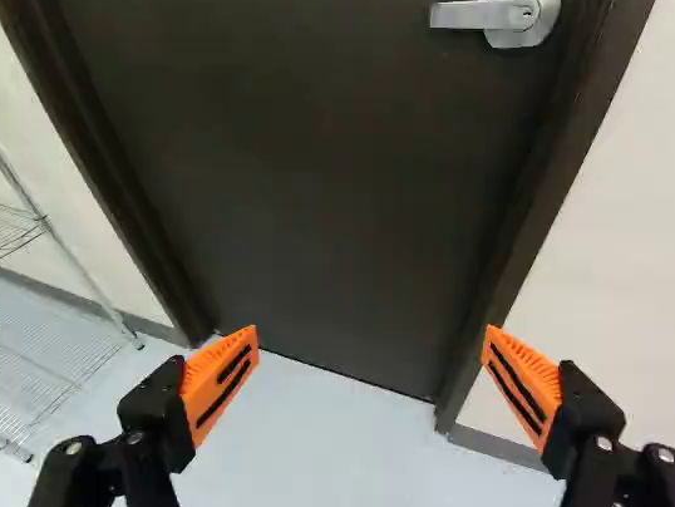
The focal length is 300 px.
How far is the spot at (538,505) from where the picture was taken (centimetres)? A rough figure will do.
Its depth is about 71 cm.
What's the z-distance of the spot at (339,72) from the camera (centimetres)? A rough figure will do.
Maybe 47 cm.
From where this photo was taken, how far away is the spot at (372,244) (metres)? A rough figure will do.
It's roughly 0.64 m from the lens.
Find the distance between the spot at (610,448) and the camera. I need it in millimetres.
Roughly 91 mm.
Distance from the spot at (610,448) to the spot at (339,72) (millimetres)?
I get 515 mm.
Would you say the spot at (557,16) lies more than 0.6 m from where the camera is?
no
